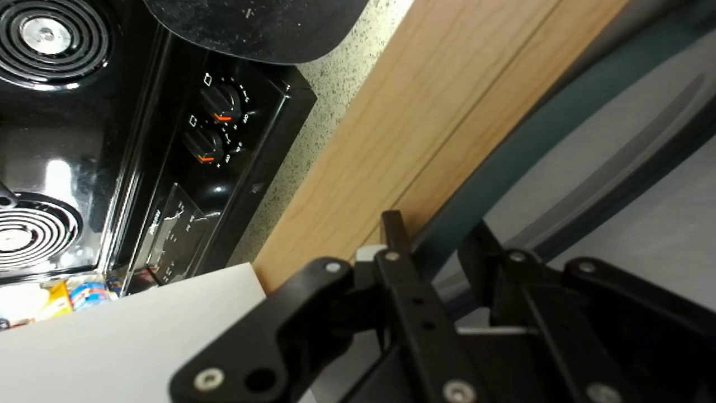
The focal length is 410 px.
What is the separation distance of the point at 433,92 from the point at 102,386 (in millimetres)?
188

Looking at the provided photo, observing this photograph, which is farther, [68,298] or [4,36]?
[68,298]

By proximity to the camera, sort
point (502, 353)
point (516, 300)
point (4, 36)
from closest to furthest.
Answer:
point (502, 353)
point (516, 300)
point (4, 36)

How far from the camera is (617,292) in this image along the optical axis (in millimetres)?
110

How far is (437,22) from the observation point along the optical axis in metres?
0.16

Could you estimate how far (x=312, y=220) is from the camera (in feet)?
0.70

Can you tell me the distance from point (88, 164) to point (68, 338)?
705 mm

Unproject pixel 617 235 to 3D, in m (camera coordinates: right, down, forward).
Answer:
(0.226, 0.030, 0.361)

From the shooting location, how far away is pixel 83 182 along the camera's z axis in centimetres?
79.3

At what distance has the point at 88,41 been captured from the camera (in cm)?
60.2

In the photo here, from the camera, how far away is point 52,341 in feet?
0.60

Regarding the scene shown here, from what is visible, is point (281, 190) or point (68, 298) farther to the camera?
point (68, 298)

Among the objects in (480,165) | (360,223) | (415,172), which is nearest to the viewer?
(480,165)

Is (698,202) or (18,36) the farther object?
(18,36)

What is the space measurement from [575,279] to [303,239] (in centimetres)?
13.8

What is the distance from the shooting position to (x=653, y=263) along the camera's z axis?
34.7 cm

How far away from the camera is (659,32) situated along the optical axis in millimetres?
109

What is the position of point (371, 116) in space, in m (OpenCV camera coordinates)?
(0.005, -0.038, 0.183)

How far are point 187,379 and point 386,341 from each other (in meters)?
0.05

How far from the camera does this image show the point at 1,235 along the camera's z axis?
0.78 meters

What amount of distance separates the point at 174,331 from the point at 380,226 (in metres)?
0.12

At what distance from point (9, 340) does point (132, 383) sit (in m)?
0.05

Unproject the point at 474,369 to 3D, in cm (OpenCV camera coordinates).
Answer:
(2.0, 3.0, 7.4)
